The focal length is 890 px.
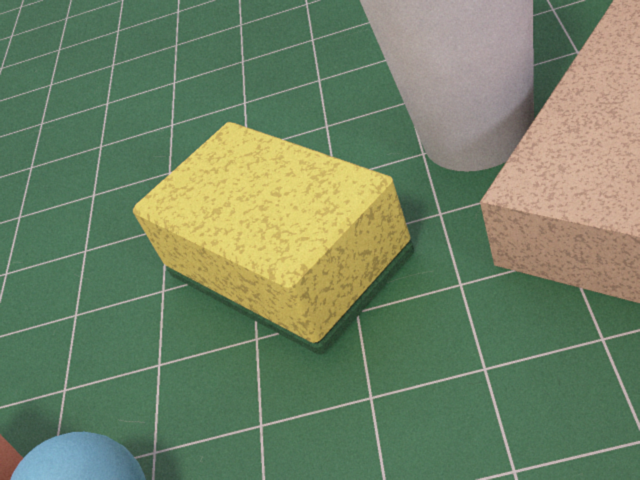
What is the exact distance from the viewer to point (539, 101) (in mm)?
378

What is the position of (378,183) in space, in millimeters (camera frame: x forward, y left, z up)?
(310, -20, 20)

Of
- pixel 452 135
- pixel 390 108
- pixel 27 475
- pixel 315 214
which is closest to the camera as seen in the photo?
pixel 27 475

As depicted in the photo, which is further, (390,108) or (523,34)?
(390,108)

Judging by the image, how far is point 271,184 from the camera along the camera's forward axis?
327mm

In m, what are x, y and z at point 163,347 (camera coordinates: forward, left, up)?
(0.341, 0.060, -0.041)

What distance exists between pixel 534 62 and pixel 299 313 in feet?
0.578

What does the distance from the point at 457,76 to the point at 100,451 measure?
176 millimetres

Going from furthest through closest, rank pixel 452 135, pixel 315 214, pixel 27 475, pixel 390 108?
1. pixel 390 108
2. pixel 452 135
3. pixel 315 214
4. pixel 27 475

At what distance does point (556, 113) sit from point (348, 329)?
107 mm

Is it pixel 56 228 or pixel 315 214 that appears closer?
pixel 315 214

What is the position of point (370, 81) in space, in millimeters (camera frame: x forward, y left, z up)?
(424, -24, 75)

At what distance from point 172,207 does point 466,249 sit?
4.36 inches

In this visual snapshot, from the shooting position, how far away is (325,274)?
0.985 feet

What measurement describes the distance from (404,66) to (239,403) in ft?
0.444

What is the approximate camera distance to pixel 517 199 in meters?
0.294

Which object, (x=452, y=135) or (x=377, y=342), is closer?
(x=377, y=342)

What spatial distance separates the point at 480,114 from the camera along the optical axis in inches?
13.22

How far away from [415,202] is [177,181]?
0.309ft

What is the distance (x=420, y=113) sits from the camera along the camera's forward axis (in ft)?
1.134

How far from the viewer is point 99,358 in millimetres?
346

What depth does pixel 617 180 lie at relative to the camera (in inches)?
11.29

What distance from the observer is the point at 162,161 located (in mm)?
428
